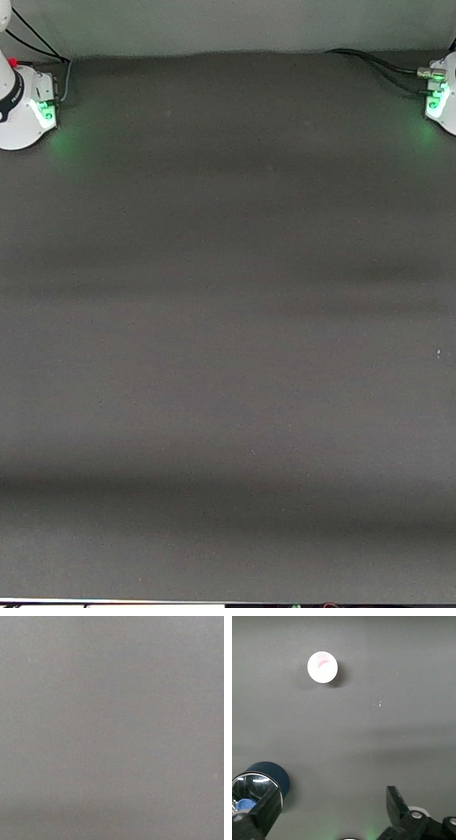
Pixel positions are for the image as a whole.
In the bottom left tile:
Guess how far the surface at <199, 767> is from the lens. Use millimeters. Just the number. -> 598
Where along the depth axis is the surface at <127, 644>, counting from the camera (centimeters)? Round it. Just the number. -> 59
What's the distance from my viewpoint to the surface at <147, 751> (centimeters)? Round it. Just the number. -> 60
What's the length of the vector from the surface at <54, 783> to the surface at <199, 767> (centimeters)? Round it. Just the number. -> 21
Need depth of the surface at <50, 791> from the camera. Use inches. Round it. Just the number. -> 25
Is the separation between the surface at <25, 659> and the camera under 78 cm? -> yes
